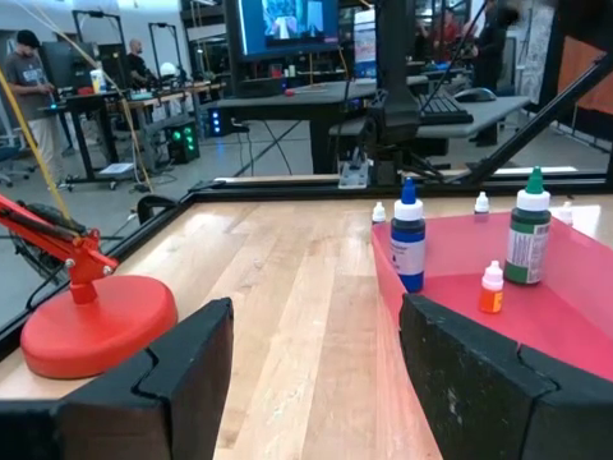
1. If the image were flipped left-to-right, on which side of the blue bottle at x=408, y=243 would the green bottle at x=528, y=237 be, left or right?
left
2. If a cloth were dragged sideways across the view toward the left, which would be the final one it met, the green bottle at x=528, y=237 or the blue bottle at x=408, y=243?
the blue bottle
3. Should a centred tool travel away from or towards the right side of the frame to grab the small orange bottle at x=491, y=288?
towards
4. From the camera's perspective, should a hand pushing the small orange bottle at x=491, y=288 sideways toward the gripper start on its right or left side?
right
